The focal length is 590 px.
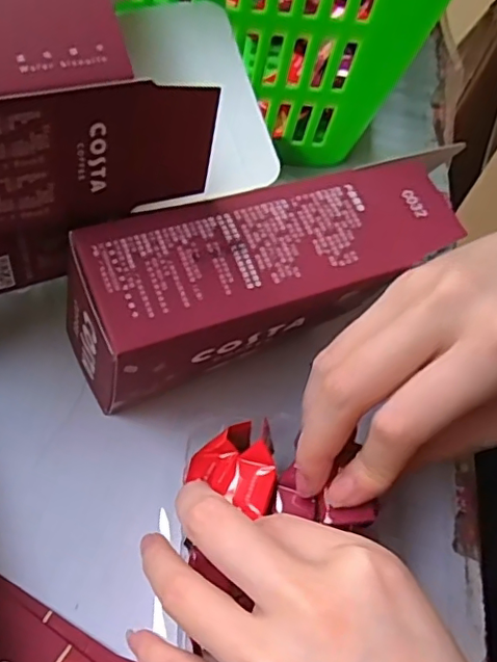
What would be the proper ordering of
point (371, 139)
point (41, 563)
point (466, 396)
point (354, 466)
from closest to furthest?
point (466, 396) < point (354, 466) < point (41, 563) < point (371, 139)

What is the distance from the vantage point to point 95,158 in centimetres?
20.2

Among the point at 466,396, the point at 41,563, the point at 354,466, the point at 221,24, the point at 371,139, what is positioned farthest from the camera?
the point at 371,139

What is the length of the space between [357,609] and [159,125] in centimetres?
16.1

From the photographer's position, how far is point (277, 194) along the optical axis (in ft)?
0.797

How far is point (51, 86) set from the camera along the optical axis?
0.178 metres

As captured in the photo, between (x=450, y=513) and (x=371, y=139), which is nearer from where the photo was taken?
(x=450, y=513)

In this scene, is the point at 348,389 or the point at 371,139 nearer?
the point at 348,389

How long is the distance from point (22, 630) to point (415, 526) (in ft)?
0.600

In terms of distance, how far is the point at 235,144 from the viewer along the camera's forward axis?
25.1 centimetres

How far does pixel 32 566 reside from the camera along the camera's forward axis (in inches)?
9.30

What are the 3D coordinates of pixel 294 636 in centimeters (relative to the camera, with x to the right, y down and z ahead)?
(1.2, 7.5, 13.8)

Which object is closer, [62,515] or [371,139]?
[62,515]

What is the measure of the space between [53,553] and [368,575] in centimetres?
15.4

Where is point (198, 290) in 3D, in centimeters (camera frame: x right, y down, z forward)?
(-1.9, -1.3, 21.5)

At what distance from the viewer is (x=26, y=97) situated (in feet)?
0.575

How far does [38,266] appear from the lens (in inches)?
9.94

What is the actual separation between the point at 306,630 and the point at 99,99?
16.3 cm

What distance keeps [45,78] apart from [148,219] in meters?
0.060

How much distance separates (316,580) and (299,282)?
0.113 m

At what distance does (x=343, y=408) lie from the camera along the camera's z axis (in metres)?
0.200

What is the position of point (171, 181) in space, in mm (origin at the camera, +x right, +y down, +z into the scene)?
(-30, -53, 225)

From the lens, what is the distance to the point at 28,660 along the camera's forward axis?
0.211 meters
